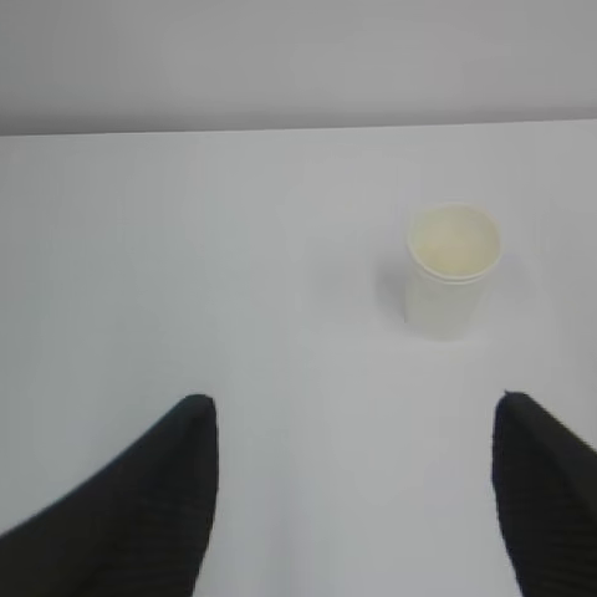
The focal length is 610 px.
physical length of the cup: 10.2 cm
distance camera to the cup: 47.0 cm
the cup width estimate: 5.2 cm
